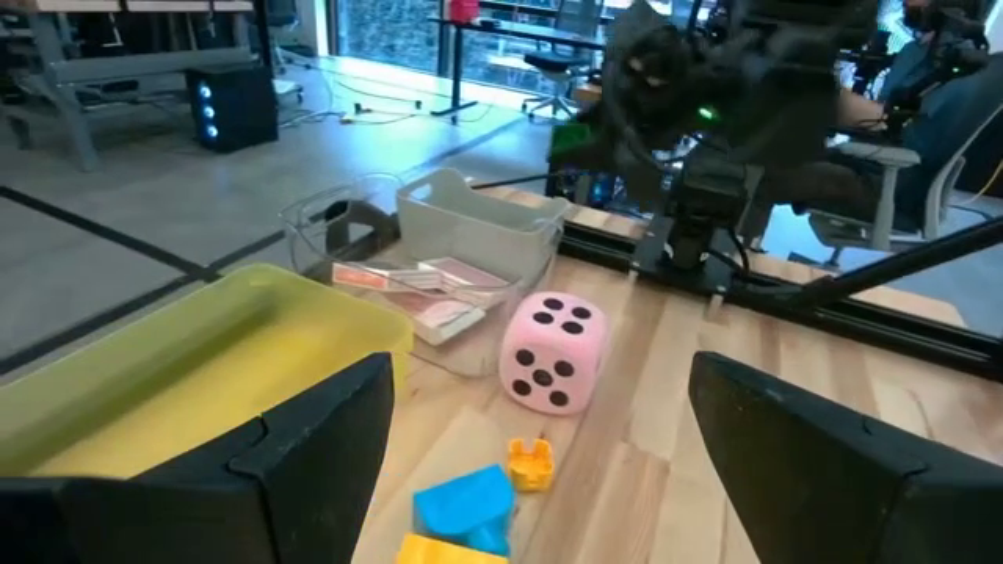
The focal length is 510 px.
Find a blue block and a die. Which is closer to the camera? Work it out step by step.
Blue block: pixel (464, 508), depth: about 32.2 cm
Die: pixel (555, 339), depth: about 40.6 cm
Comparison: 32.2 < 40.6
Closer: blue block
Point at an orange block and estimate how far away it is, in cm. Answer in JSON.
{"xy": [530, 464], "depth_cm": 37.8}
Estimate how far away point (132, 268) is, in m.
2.054
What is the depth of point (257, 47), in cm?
367.7
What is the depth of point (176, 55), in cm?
311.5
